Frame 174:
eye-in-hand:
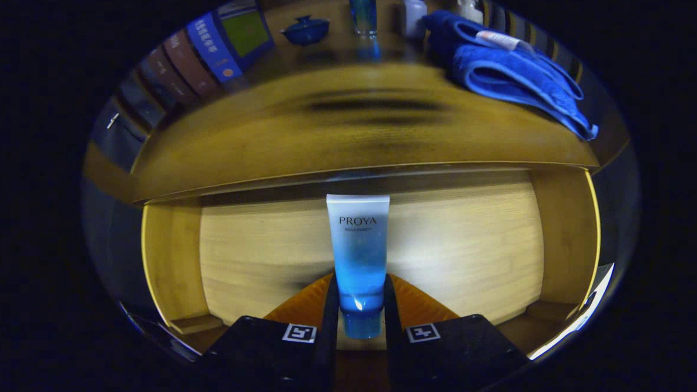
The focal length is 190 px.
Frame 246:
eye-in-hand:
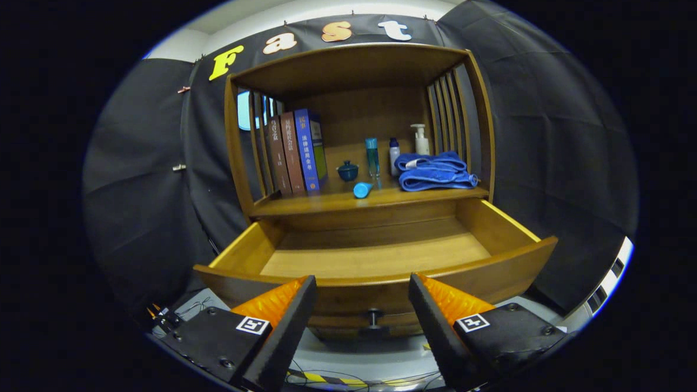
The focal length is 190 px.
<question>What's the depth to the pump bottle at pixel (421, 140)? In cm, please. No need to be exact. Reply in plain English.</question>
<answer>54 cm.</answer>
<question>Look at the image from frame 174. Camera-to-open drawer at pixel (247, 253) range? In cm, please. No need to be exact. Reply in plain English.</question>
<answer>About 19 cm.</answer>
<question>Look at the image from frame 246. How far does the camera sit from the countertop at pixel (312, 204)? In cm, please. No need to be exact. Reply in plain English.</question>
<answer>Close to 42 cm.</answer>
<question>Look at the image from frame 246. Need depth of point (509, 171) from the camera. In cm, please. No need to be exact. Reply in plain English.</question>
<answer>Its depth is about 67 cm.</answer>
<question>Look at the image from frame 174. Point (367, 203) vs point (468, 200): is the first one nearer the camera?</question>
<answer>yes</answer>
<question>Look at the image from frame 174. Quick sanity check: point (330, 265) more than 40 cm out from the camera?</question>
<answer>no</answer>
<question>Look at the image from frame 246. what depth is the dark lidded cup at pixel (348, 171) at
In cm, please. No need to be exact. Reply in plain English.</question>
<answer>Roughly 59 cm.</answer>
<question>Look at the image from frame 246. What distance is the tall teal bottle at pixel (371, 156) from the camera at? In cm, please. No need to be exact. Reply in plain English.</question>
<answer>The tall teal bottle at pixel (371, 156) sits about 58 cm away.</answer>
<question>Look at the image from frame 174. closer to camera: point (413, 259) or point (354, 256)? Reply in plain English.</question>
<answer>Point (354, 256), by the look of it.</answer>
